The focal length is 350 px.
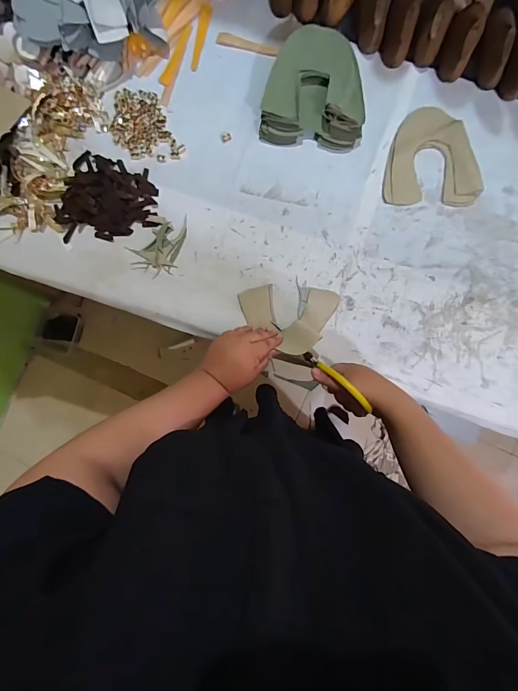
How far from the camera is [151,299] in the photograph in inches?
23.82

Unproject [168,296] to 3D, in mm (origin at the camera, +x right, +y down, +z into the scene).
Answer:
(-156, -83, 606)

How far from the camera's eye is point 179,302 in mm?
605

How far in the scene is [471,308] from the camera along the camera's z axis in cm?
61.2

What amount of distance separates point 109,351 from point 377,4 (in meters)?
1.250

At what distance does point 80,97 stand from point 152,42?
160 mm

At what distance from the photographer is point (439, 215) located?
0.628 meters

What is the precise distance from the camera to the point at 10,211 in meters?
0.614

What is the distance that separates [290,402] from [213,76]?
1023 millimetres

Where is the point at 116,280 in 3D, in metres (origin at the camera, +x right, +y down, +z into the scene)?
(-0.250, -0.112, 0.614)

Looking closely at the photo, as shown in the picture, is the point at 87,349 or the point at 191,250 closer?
the point at 191,250

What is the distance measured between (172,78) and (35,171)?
0.293 meters

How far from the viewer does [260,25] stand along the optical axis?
0.660 metres

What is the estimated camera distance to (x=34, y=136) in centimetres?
63.0

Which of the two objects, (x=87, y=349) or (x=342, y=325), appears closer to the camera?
(x=342, y=325)

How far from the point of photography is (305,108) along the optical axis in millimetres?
630

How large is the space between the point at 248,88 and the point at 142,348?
97.0cm

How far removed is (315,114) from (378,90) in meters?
0.124

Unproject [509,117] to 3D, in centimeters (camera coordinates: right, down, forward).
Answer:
(44.0, -40.1, 64.1)

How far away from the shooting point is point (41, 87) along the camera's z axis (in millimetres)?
621
